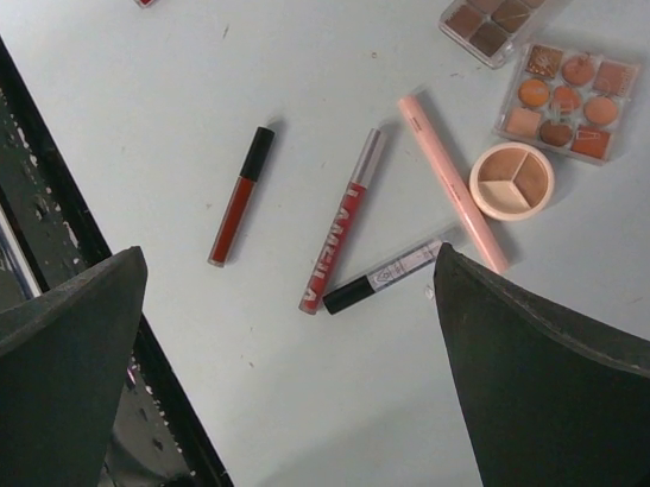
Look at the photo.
Pulling a string tight with the round compact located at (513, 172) as the anchor and the red gloss tube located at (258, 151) as the far end, which way does it stretch in the image, left or right?
A. right B. left
Answer: B
Which half of the photo would a careless crop have to discard to lose the round compact, right or left?
A. left B. right
Answer: B
